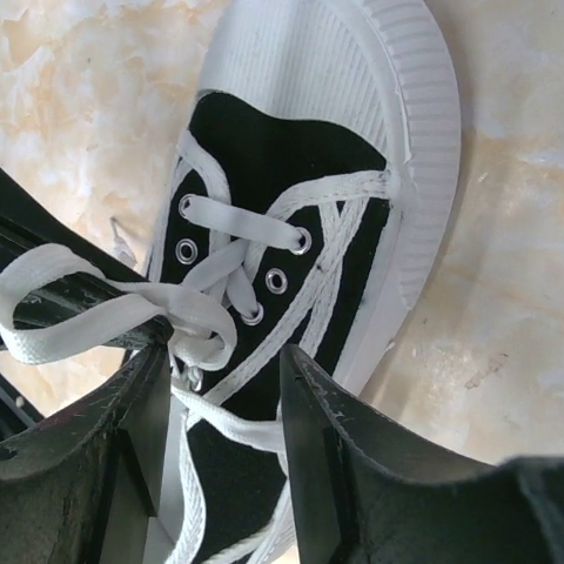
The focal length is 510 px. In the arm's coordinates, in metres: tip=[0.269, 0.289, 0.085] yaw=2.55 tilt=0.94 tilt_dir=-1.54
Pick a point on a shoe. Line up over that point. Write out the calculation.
Shoe: pixel (302, 223)
Going straight down, the gripper lands at: (266, 339)
Error right in the image ≈ 0.010 m
Error up in the image ≈ 0.038 m
Image right, in the arm's axes = (cos(yaw), sin(yaw)) = (cos(2.55), sin(2.55)) = (-0.830, 0.558)
Image up, in the arm's axes = (-sin(yaw), cos(yaw)) = (-0.558, -0.830)
Move = error right × image right + error up × image up = 0.010 × (-0.830, 0.558) + 0.038 × (-0.558, -0.830) = (-0.030, -0.026) m
Target = tip + move = (0.269, 0.289) + (-0.030, -0.026) = (0.239, 0.263) m
Length of the move = √((-0.030)² + (-0.026)²) = 0.040 m
Lined up to begin with (within 0.02 m)? 0.040 ≥ 0.02, so no
